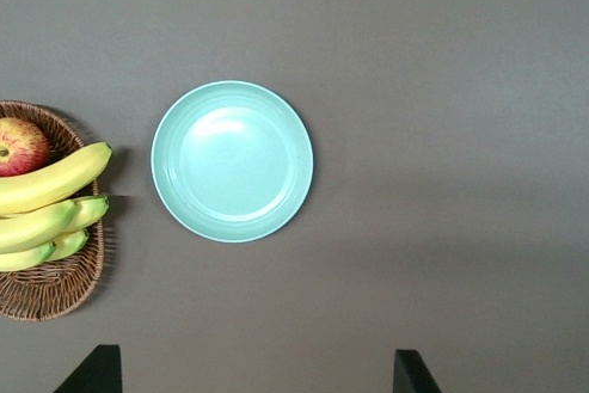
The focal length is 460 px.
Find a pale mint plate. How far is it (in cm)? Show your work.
Position in the image: (232, 153)
Edge pixels: (152, 161), (312, 161)
Apparent size = 312 - 152 = 160 px
Actual size: about 19.7 cm
Depth = focal length * actual size / apparent size = 460 * 19.7 / 160 = 56.6 cm
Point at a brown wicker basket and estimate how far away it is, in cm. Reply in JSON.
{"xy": [47, 290], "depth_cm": 60.8}
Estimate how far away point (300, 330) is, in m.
0.62
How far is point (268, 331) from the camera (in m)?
0.63
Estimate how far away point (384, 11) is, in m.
0.56
